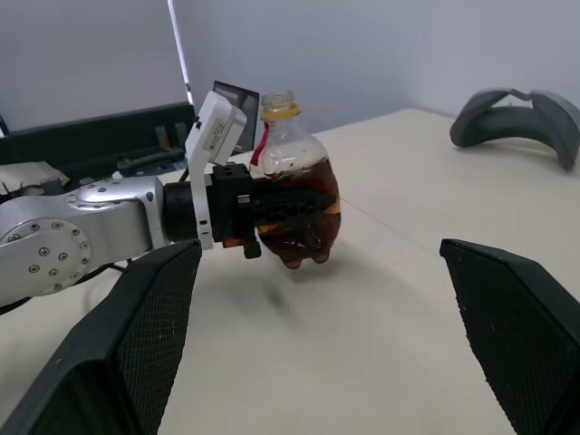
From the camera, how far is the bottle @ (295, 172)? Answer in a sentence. The distance between the lens and the bottle @ (295, 172) is 28.2 cm.
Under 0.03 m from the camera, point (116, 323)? no
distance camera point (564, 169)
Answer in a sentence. From the viewpoint of this photo, point (564, 169) is 46.9 cm away.
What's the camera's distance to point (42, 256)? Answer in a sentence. Point (42, 256) lies at roughly 22.2 cm from the camera.
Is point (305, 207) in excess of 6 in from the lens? yes
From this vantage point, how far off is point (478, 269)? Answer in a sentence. Point (478, 269) lies at roughly 8.5 cm from the camera.
